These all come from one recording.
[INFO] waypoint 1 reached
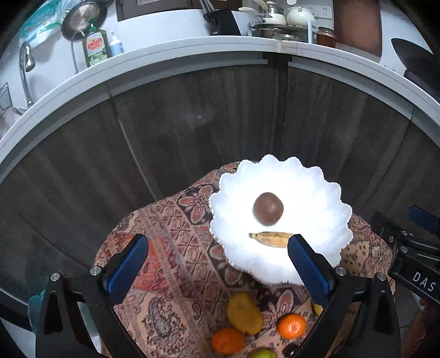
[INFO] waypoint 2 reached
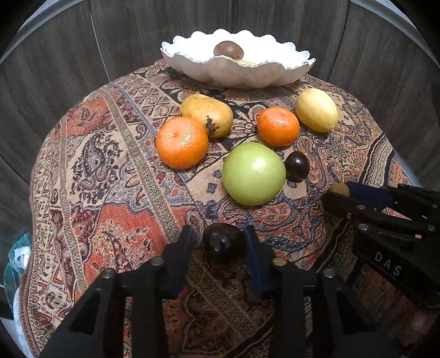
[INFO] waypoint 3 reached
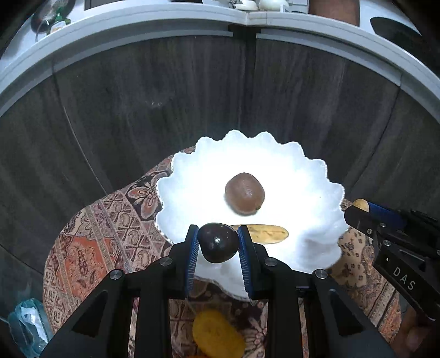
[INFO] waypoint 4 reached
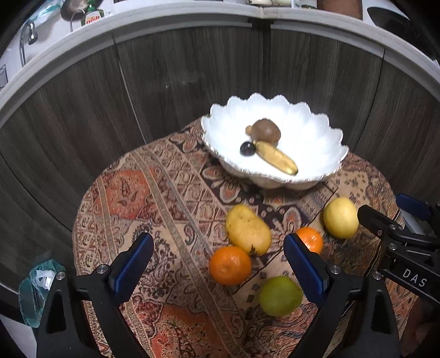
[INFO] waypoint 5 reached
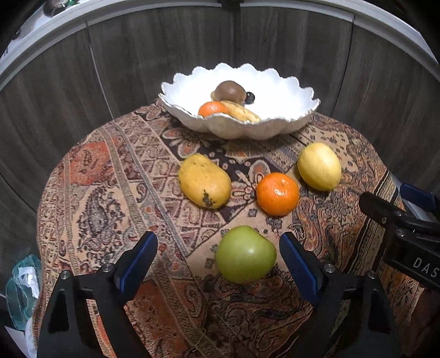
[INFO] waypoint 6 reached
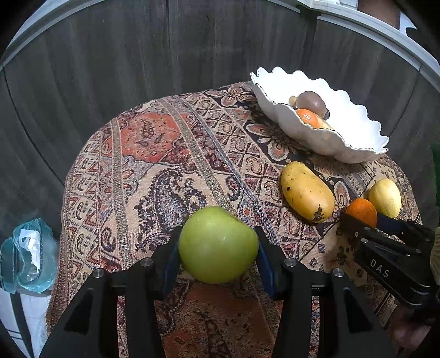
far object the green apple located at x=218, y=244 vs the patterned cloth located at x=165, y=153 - the patterned cloth
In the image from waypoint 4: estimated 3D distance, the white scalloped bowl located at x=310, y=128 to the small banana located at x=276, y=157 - 15 cm
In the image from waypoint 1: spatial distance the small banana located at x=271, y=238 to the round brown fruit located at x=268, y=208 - 6 cm
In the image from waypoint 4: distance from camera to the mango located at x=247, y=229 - 20 cm
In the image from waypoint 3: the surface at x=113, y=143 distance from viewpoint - 29 cm
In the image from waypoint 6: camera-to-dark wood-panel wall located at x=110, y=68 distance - 23 cm
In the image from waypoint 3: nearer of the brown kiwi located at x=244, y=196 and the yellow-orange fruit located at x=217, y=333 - the yellow-orange fruit
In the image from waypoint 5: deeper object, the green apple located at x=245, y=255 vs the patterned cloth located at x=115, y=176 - the patterned cloth
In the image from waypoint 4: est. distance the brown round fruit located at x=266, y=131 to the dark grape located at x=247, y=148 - 5 cm
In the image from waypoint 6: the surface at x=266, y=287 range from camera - 7 cm
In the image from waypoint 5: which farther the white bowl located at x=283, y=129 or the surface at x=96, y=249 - the white bowl located at x=283, y=129
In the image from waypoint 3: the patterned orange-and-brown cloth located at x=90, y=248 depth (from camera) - 21 cm
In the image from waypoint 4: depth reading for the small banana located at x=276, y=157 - 28 cm
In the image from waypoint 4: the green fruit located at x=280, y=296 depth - 14 cm
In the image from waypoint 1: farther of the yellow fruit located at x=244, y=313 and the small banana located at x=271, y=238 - the small banana
